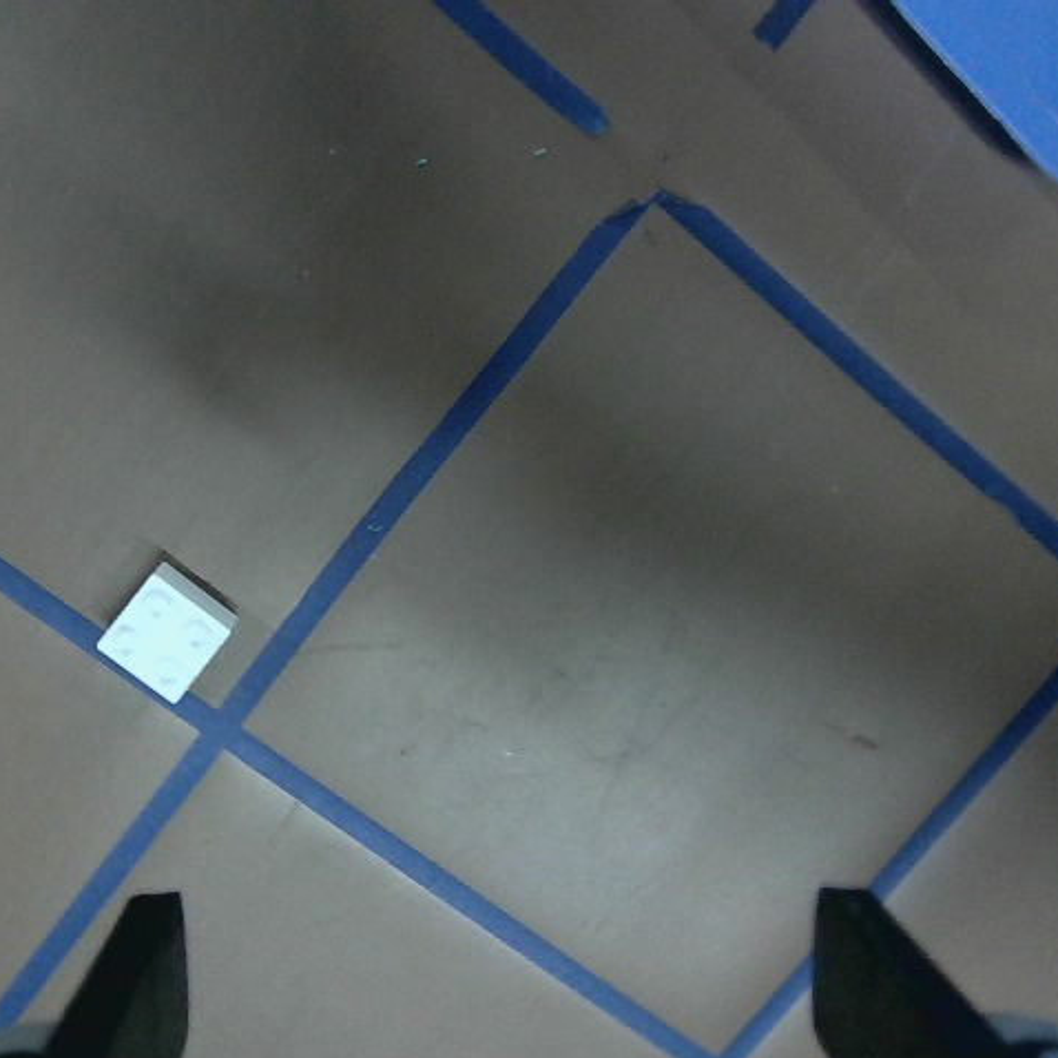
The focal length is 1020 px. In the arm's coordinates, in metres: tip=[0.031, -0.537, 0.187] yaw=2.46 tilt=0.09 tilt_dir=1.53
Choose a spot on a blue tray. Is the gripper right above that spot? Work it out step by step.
Blue tray: pixel (1041, 60)
Spot straight below the gripper: (428, 600)
Gap right in the picture: about 0.202 m
Gap up in the picture: about 0.175 m
Picture right, in the arm's axes = (cos(yaw), sin(yaw)) = (cos(2.46), sin(2.46)) = (-0.777, 0.630)
Picture up, in the arm's axes = (-sin(yaw), cos(yaw)) = (-0.630, -0.777)
Move = gap right * picture right + gap up * picture up = 0.202 * (-0.777, 0.630) + 0.175 * (-0.630, -0.777) = (-0.267, -0.009) m
New position = tip + move = (0.031, -0.537) + (-0.267, -0.009) = (-0.236, -0.546) m
Length of the move = sqrt((-0.267)^2 + (-0.009)^2) = 0.267 m
Lined up (within 0.02 m)? 0.267 >= 0.02, so no
